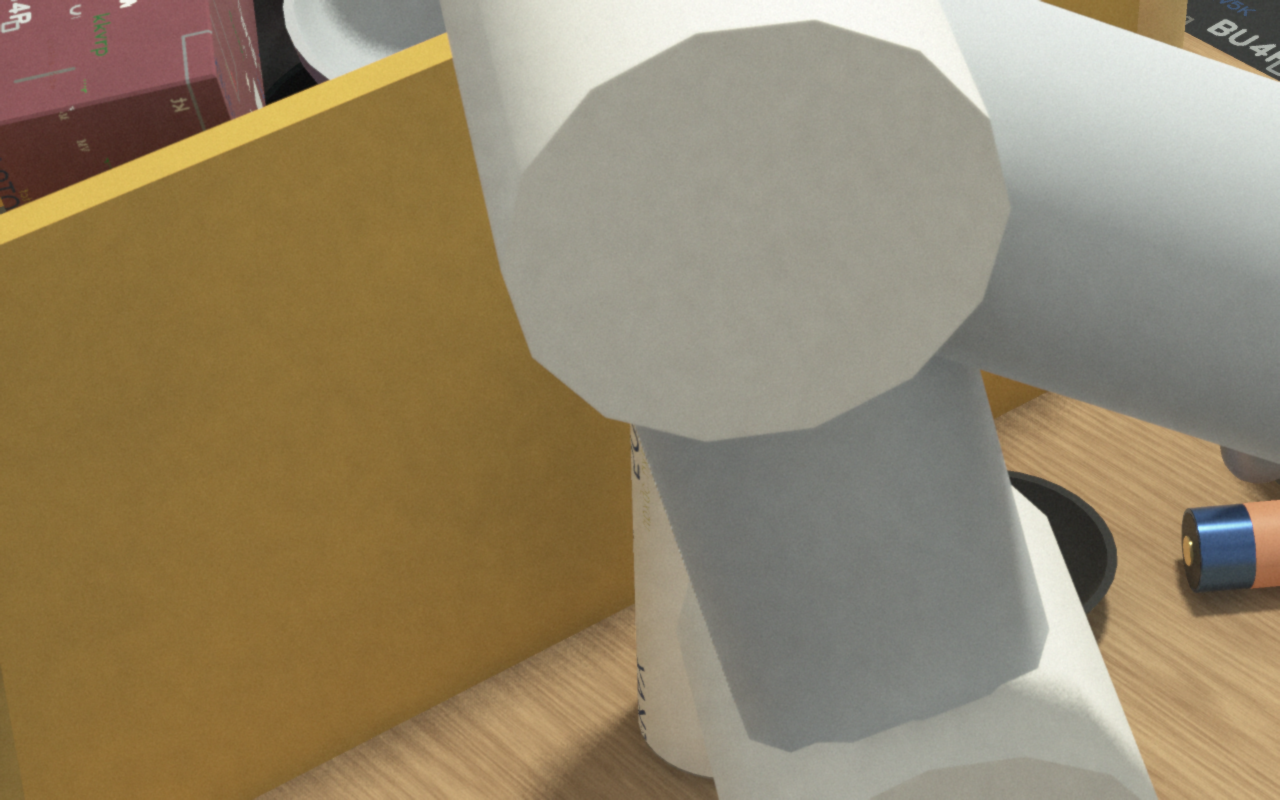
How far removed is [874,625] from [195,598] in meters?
0.268

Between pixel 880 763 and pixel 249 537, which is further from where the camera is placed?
pixel 249 537

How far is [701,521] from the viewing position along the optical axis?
738 millimetres

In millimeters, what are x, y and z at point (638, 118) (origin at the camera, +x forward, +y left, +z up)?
(636, 0, 51)

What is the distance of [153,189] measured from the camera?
87.0 cm

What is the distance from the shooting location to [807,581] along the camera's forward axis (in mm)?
737

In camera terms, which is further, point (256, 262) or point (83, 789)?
point (83, 789)

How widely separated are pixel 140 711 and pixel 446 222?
0.160m

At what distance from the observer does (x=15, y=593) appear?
35.89 inches

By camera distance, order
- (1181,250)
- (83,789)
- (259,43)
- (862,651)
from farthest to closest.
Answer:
(259,43) > (83,789) > (862,651) > (1181,250)

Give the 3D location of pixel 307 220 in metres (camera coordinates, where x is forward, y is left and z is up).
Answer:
(0.908, 0.086, 0.046)

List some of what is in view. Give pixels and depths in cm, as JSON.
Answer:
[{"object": "battery", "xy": [1232, 546], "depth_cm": 105.4}]

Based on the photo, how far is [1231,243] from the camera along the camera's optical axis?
68.1 cm

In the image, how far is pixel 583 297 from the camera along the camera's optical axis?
659 mm

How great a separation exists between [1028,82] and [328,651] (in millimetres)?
384

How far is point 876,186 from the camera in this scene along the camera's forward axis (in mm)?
654

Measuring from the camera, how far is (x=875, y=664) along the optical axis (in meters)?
0.754

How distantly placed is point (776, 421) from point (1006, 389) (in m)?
0.457
